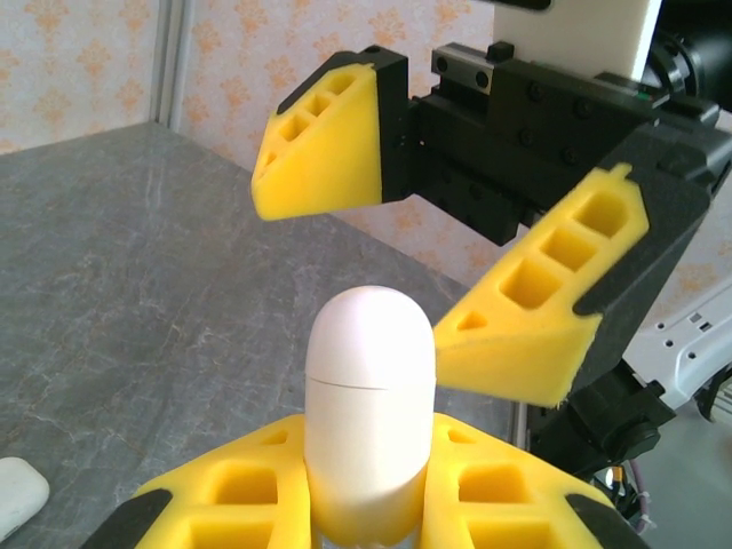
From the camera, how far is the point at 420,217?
751mm

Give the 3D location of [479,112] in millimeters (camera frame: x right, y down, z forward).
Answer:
(46, -63, 173)

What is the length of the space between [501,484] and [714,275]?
2.328 ft

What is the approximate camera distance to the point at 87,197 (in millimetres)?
555

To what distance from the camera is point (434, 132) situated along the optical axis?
7.24 inches

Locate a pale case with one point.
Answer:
(17, 492)

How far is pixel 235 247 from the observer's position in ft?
1.912

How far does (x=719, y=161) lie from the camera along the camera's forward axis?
101mm

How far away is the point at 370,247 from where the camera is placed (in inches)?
27.76

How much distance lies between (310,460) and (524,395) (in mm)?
61

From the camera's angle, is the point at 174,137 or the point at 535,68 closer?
the point at 535,68

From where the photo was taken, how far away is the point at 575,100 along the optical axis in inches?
5.06

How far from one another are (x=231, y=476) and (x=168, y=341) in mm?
400

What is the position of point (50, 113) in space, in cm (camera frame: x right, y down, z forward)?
(-43.6, -22.8, 62.7)

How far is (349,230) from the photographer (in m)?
0.723

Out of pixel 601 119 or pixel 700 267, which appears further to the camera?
pixel 700 267

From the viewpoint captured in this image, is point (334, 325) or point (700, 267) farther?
point (700, 267)

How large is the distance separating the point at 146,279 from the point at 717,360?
1.775ft
